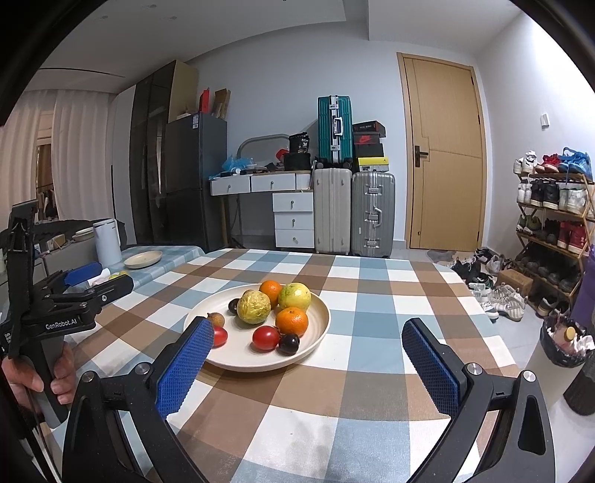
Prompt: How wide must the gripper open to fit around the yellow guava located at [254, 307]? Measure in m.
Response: 0.047 m

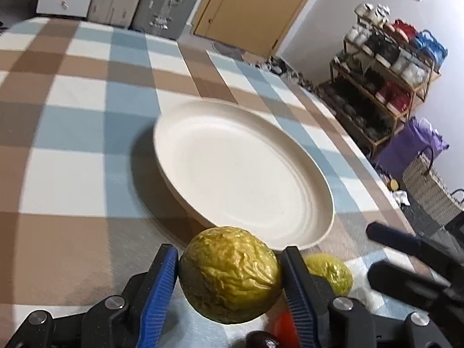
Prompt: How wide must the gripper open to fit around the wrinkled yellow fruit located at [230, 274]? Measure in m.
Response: 0.045 m

